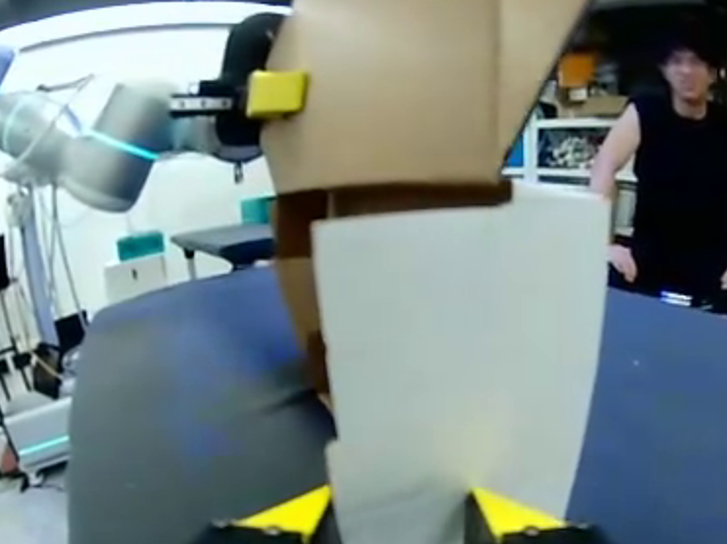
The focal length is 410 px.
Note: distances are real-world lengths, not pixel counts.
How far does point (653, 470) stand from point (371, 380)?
0.621 ft

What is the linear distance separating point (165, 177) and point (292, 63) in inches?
114.10

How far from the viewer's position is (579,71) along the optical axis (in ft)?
7.57

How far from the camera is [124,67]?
245.9cm

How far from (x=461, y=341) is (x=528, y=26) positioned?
73 mm

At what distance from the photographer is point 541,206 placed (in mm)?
91

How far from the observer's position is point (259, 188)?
313.2 cm

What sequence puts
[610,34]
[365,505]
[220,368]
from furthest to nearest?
[610,34], [220,368], [365,505]

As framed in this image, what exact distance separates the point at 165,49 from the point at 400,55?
134.64 inches

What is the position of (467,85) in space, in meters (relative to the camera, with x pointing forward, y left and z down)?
(0.088, -0.023, -0.045)

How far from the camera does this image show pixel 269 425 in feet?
0.81

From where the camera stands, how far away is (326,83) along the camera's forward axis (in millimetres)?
169

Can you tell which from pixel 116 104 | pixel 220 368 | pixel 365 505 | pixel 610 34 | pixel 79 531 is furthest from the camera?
pixel 610 34

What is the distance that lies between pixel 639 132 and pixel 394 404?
1393 millimetres

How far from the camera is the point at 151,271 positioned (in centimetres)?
252.2

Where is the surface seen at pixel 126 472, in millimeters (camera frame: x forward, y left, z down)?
(196, 147, 114)

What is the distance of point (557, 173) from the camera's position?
101.15 inches

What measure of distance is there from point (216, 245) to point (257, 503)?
1303 millimetres

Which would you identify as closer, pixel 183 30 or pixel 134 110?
pixel 134 110

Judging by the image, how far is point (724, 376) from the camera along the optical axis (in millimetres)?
246

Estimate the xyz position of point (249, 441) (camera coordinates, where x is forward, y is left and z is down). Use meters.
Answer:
(0.230, 0.072, 0.102)

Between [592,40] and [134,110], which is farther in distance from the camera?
[592,40]

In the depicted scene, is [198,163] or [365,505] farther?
[198,163]
